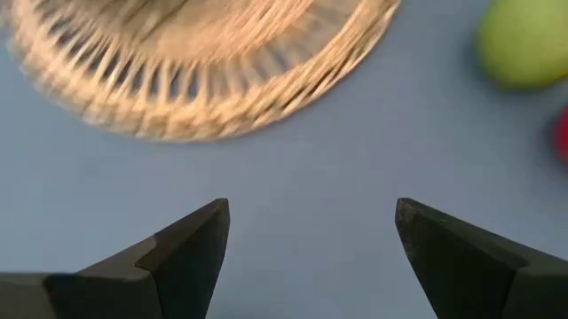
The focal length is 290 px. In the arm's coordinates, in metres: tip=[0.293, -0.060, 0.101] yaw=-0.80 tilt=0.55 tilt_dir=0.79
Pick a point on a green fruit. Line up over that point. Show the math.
Green fruit: at (524, 30)
Going straight down, the gripper lands at: (302, 216)
Error right in the image: about 0.135 m
Error up in the image: about 0.110 m
Image right, in the arm's axes = (cos(yaw), sin(yaw)) = (cos(-0.80), sin(-0.80)) = (0.697, -0.717)
Image up, in the arm's axes = (-sin(yaw), cos(yaw)) = (0.717, 0.697)
Move = error right * image right + error up * image up = 0.135 * (0.697, -0.717) + 0.110 * (0.717, 0.697) = (0.173, -0.020) m
Target = tip + move = (0.293, -0.060) + (0.173, -0.020) = (0.466, -0.080) m
Distance to move = sqrt(0.173^2 + (-0.020)^2) = 0.174 m
Lined up already (within 0.02 m)? 0.174 >= 0.02, so no
